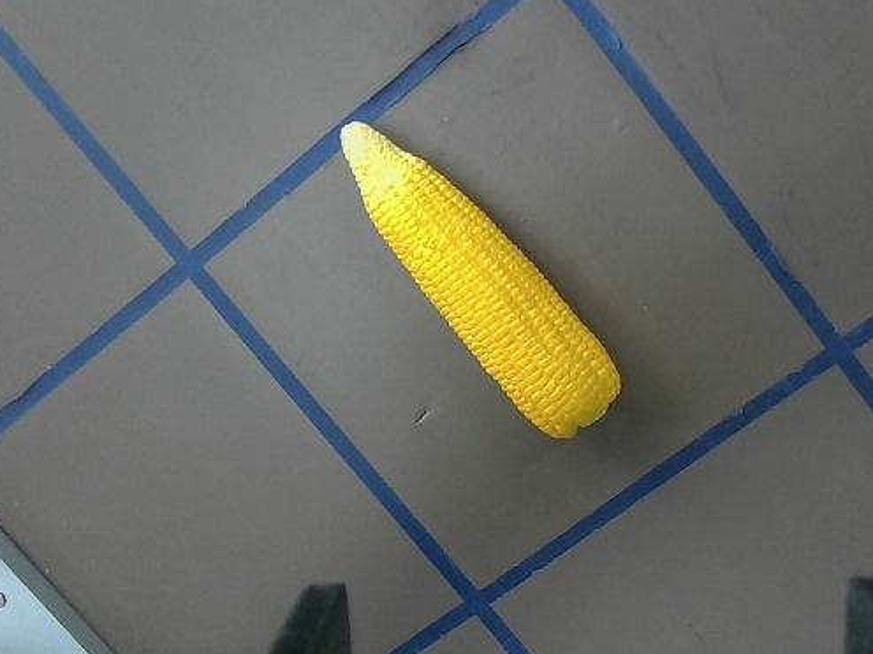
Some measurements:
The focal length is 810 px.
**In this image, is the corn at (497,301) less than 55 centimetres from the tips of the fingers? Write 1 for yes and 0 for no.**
1

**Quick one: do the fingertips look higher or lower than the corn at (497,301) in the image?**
lower

